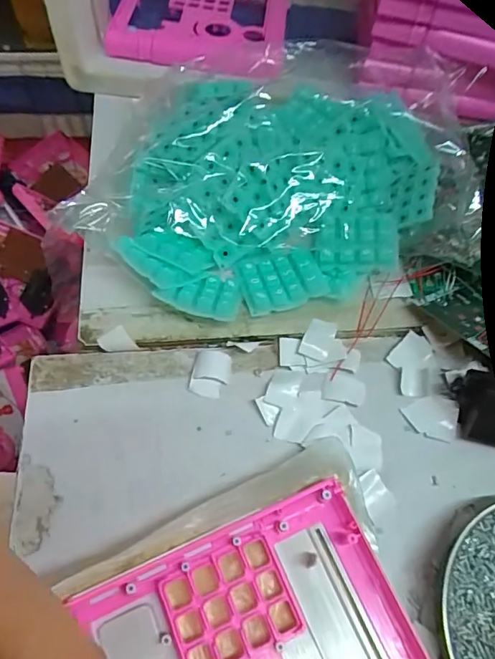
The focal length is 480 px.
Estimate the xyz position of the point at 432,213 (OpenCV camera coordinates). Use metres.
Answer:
(0.137, -0.086, 0.353)

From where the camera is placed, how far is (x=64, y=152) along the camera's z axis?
859mm

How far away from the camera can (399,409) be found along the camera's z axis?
330 millimetres

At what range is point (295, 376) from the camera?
33.3 centimetres

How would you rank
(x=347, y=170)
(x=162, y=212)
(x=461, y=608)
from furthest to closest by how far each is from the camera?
(x=347, y=170) > (x=162, y=212) > (x=461, y=608)

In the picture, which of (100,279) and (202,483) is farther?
(100,279)

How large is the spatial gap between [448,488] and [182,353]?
19.7 cm

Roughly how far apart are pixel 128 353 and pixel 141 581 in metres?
0.147

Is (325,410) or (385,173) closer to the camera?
(325,410)

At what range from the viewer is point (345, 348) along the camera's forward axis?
0.342m

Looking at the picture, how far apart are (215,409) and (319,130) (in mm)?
241

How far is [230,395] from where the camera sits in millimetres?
325

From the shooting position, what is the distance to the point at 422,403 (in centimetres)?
33.2

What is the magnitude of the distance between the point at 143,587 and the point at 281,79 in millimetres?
386

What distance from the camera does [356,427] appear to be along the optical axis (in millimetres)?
319

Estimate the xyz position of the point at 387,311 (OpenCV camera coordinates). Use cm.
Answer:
(10.5, -1.4, 35.8)

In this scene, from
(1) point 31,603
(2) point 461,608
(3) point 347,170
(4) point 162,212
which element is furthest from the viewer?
(3) point 347,170

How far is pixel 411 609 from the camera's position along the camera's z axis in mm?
271

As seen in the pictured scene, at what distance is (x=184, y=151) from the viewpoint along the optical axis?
354 millimetres

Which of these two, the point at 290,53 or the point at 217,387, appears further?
the point at 290,53

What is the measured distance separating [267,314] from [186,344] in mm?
61

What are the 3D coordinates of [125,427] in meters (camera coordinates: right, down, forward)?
(-0.079, 0.064, 0.311)

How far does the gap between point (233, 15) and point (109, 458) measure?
448 millimetres
